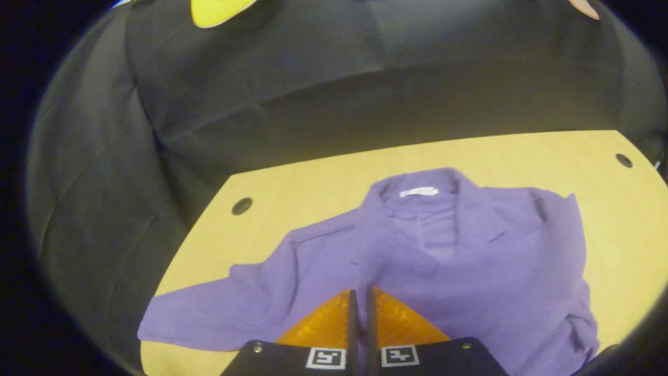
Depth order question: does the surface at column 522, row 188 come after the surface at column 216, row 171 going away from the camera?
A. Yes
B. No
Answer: B
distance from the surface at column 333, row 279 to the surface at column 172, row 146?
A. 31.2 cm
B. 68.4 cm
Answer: B
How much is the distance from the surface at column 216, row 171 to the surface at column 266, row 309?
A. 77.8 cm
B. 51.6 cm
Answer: B
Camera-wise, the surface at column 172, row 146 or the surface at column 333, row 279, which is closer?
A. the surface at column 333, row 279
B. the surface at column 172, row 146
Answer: A
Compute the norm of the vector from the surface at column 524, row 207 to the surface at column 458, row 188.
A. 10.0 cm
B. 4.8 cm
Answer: A
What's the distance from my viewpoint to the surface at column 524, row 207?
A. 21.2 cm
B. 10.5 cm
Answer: A
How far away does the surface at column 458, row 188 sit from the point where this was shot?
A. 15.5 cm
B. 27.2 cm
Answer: B
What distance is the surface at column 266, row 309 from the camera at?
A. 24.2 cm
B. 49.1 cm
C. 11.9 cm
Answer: A
